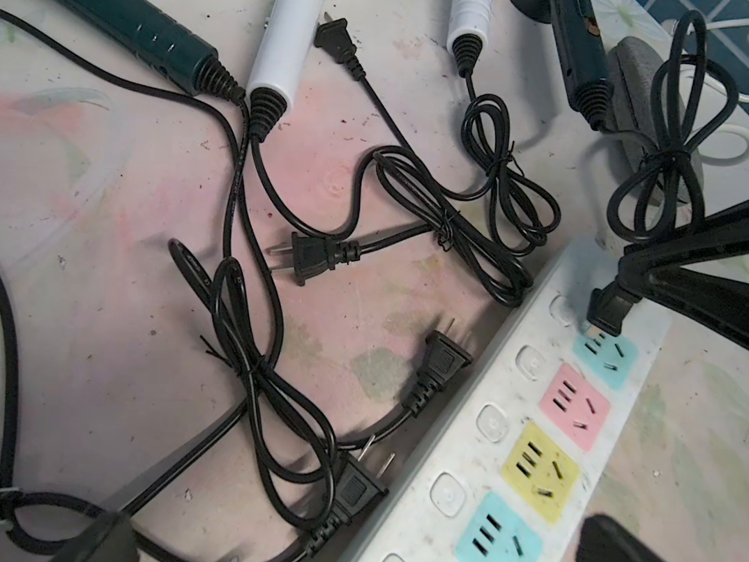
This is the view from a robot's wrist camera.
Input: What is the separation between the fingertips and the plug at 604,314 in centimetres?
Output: 20.5 centimeters
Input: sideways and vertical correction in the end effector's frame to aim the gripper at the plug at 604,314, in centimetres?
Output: right by 13.3 centimeters and down by 5.4 centimeters
